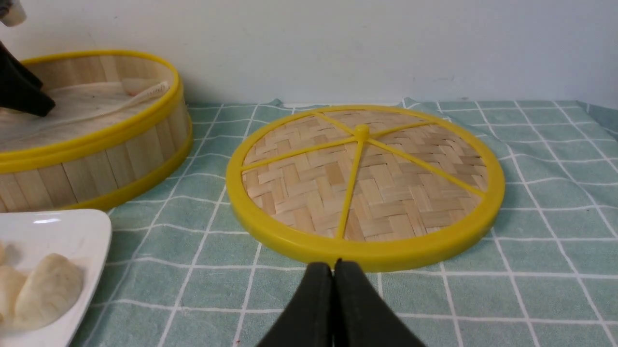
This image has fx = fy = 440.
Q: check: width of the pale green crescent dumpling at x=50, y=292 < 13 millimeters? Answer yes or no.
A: no
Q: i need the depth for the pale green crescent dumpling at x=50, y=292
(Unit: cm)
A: ~29.1 centimeters
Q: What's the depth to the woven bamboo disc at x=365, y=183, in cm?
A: ~37.8 centimeters
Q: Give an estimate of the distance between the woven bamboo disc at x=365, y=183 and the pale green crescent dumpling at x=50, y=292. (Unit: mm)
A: ~246 millimeters
